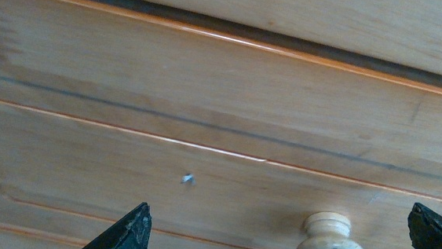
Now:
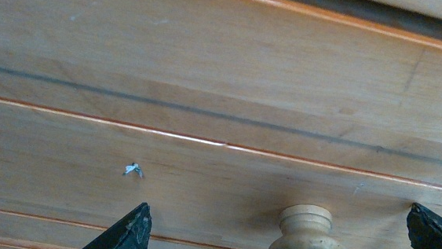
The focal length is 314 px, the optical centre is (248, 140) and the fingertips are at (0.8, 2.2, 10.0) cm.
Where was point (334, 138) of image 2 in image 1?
[354, 157]
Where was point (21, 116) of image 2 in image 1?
[106, 134]
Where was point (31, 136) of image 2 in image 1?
[109, 150]
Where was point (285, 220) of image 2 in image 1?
[310, 225]
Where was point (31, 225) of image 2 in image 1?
[89, 224]
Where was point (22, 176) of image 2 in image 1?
[92, 182]
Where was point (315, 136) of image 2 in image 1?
[339, 155]
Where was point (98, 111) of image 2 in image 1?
[168, 132]
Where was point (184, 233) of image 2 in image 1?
[221, 235]
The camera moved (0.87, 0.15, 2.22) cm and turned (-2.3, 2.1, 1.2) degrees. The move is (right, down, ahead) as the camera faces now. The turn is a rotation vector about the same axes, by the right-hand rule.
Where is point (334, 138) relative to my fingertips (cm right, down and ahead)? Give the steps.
Match in image 1: (354, 157)
Lens distortion: small
Without the rotation = (354, 157) rotated by (2.3, -2.1, -1.2) degrees = (341, 142)
Disparity in x = 341 − 334 = 7 px, too small to triangulate
Estimated depth ≈ 8.2 cm
Right of the camera = (x − centre x) × depth ÷ focal length = (334 − 248) × 8.2 ÷ 314 = 2.2 cm
Down from the camera = (y − centre y) × depth ÷ focal length = (138 − 140) × 8.2 ÷ 314 = -0.1 cm
From the fingertips = (right, down, depth) − fingertips = (2.2, -0.1, 8.2) − (0.8, 2.2, 10.0) = (1.4, -2.3, -1.8) cm
Is that point where the fingertips would close? no
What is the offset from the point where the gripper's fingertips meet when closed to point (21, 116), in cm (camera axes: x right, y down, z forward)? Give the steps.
Match in image 1: (106, 134)
Lens distortion: small
Without the rotation = (106, 134) rotated by (2.3, -2.1, -1.2) degrees = (91, 124)
Disparity in x = 91 − 21 = 70 px
Pixels from centre = 91 − 248 = -157 px
Depth = (focal length × move right − pixels from centre × move ahead) ÷ disparity = (314 × 0.87 − (-157) × 2.22) ÷ 70 = (273.18 − (-348.54)) ÷ 70 = 621.72 ÷ 70 = 8.9 cm
Right of the camera = (x − centre x) × depth ÷ focal length = (21 − 248) × 8.9 ÷ 314 = -6.4 cm
Down from the camera = (y − centre y) × depth ÷ focal length = (116 − 140) × 8.9 ÷ 314 = -0.7 cm
From the fingertips = (right, down, depth) − fingertips = (-6.4, -0.7, 8.9) − (0.8, 2.2, 10.0) = (-7.2, -2.9, -1.1) cm
Is that point where the fingertips would close? no
